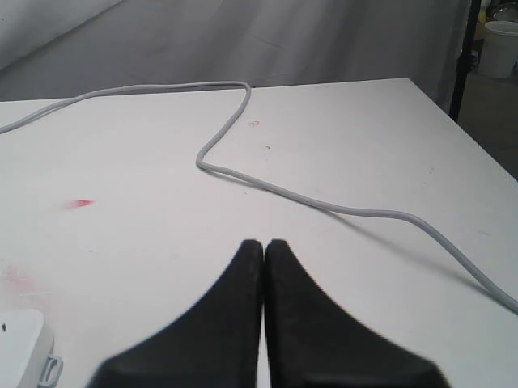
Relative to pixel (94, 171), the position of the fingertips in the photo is lower.
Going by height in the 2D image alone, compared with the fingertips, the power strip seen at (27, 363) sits lower.
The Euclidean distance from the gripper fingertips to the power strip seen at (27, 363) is 21.3 centimeters.
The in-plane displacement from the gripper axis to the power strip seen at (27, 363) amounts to 14.4 centimeters left and 12.4 centimeters down.
